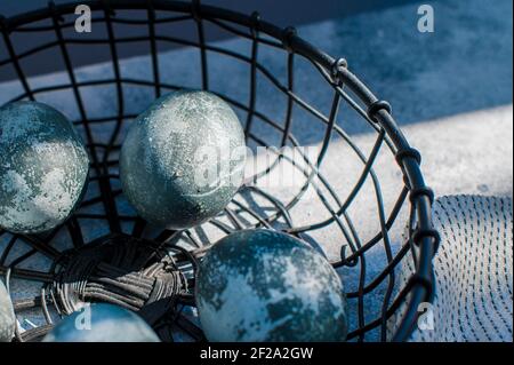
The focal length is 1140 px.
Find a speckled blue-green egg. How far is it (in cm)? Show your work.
Location: (268, 291)
Edges: (197, 277), (345, 306)
Size in the image = √((345 - 197)² + (306 - 277)²) = 151 px
Actual size ≈ 4.9 cm
Depth = focal length · actual size / size in the image = 1140 · 4.9 / 151 = 37.0 cm
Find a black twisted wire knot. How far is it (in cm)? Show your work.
Location: (120, 278)
Edges: (56, 276), (186, 280)
Size in the image = √((186 - 56)² + (280 - 276)²) = 130 px
Actual size ≈ 4.9 cm
Depth = focal length · actual size / size in the image = 1140 · 4.9 / 130 = 43.0 cm
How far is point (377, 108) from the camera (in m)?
0.408
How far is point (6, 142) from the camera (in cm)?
40.9
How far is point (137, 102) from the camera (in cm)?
54.5
